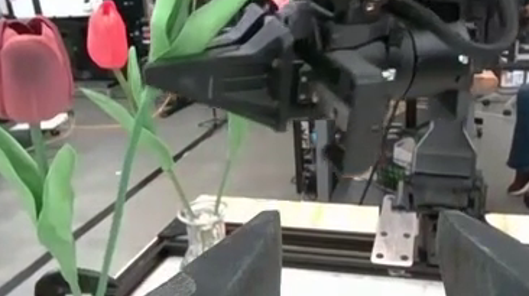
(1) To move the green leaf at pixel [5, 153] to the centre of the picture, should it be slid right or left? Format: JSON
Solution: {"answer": "right"}
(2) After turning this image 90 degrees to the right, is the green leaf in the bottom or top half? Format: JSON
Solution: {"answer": "top"}
